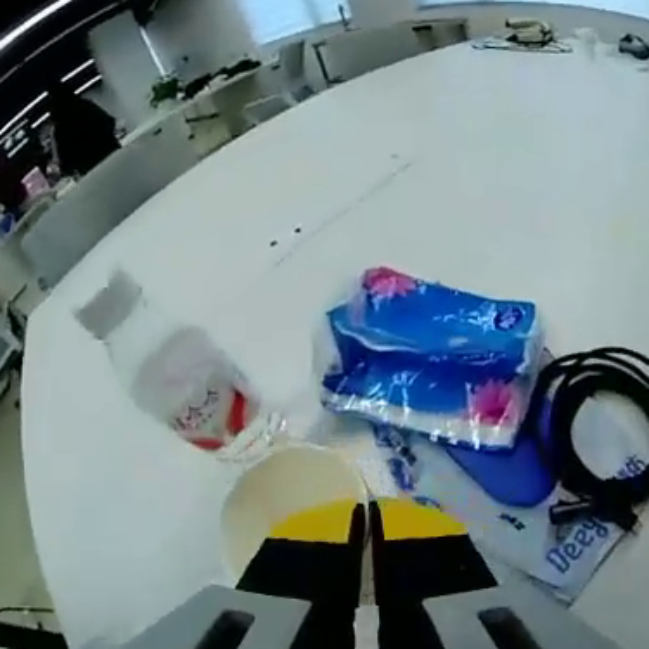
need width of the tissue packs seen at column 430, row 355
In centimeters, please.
12.8 centimeters
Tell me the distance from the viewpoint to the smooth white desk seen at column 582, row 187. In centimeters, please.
35.7 centimeters
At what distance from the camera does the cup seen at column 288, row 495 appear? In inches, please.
5.3 inches
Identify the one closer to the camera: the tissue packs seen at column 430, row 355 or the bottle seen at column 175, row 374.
the bottle
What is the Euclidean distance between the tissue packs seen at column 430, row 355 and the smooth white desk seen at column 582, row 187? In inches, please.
12.7 inches
